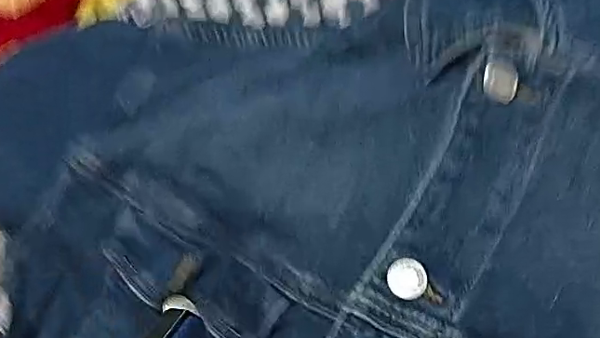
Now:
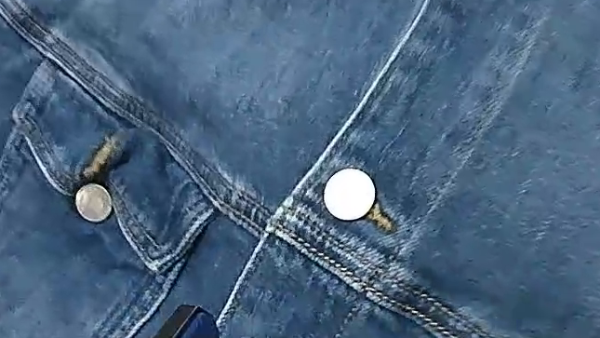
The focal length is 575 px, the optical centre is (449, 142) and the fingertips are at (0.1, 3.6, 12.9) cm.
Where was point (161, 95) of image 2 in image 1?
[226, 217]
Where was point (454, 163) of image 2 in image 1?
[486, 249]
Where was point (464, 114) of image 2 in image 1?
[490, 212]
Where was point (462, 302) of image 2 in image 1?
out of view
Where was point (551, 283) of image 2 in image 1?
[567, 331]
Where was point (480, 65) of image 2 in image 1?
[499, 174]
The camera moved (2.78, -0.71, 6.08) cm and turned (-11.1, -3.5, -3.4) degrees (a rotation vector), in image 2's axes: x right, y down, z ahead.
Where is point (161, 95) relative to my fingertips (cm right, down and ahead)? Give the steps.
In image 1: (226, 217)
Lens distortion: too large to triangulate
Depth ≈ 22.8 cm
Right of the camera ≈ -12.6 cm
Down from the camera ≈ -2.0 cm
From the fingertips = (right, down, depth) - fingertips = (-12.6, -2.0, 22.8) - (0.1, 3.6, 12.9) = (-12.7, -5.6, 9.9) cm
Between the fingers? no
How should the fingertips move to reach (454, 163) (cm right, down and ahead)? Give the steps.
In image 1: (486, 249)
Lens distortion: small
With the camera's turn undone = (486, 249) rotated by (11.1, 3.5, 3.4) degrees = (518, 140)
Disparity in x = 518 - 454 = 64 px
Pixels from centre = 518 - 449 = 69 px
Depth = (focal length × move right - pixels from centre × move ahead) / disparity = (575 × 2.78 - 69 × 6.08) / 64 = (1598.5 - 419.52) / 64 = 1178.98 / 64 = 18.4 cm
Right of the camera = (x - centre x) × depth / focal length = (454 - 449) × 18.4 / 575 = 0.2 cm
Down from the camera = (y - centre y) × depth / focal length = (163 - 142) × 18.4 / 575 = 0.7 cm
From the fingertips = (right, down, depth) - fingertips = (0.2, 0.7, 18.4) - (0.1, 3.6, 12.9) = (0.1, -2.9, 5.5) cm
Between the fingers? no
